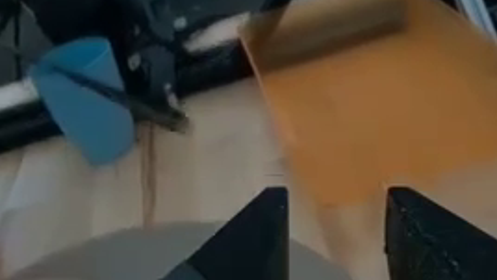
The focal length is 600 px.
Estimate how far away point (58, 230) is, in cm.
51.4
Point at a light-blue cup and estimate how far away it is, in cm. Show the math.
Location: (93, 119)
Edges: (61, 44), (118, 157)
Span in the image = √((118 - 61)² + (157 - 44)²) = 127 px
True span ≈ 12.1 cm
Distance from the camera = focal length × true span / span in the image = 600 × 12.1 / 127 = 57.2 cm
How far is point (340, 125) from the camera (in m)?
0.549
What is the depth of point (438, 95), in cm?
55.4
